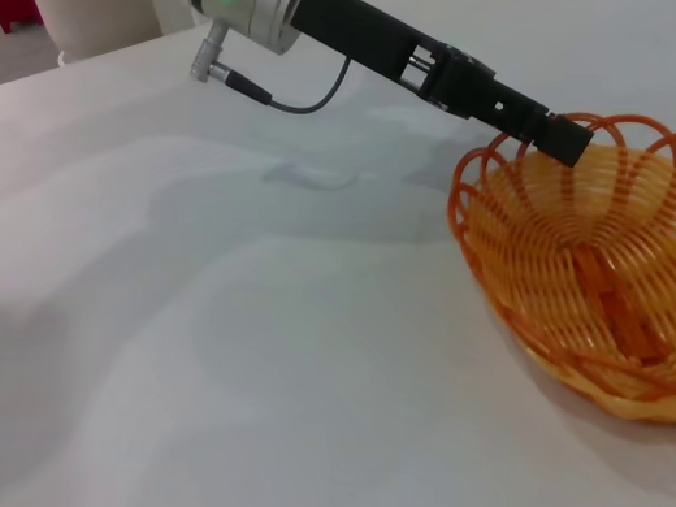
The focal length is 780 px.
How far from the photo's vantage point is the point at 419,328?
1.145 ft

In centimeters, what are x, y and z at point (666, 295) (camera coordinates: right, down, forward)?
(13.7, 1.8, 33.4)

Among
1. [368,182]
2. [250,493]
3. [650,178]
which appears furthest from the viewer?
[368,182]

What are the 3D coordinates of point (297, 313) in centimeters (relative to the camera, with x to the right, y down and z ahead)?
(-1.9, 2.9, 37.1)

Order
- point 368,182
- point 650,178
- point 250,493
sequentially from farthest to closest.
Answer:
point 368,182, point 650,178, point 250,493

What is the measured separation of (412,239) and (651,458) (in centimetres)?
16.3

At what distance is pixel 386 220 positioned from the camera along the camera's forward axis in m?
0.42

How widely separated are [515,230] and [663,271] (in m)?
0.07

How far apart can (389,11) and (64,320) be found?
0.38m

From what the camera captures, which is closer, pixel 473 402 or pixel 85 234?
pixel 473 402

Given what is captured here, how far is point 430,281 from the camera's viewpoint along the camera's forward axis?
14.67 inches

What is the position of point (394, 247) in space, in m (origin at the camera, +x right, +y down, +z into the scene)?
(0.029, -0.003, 0.399)

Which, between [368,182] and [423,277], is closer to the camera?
[423,277]

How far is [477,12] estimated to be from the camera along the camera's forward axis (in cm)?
61.2

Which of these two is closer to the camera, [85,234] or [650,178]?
[650,178]

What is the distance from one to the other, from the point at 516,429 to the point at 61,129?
0.42 m

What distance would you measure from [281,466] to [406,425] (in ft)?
0.17

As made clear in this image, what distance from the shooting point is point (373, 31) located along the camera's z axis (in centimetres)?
33.0

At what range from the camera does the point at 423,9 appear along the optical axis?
2.086ft

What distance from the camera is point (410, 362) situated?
333mm

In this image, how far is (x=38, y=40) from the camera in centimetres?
230.8

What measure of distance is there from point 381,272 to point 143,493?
0.15 m

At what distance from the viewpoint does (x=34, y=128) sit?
0.59 metres
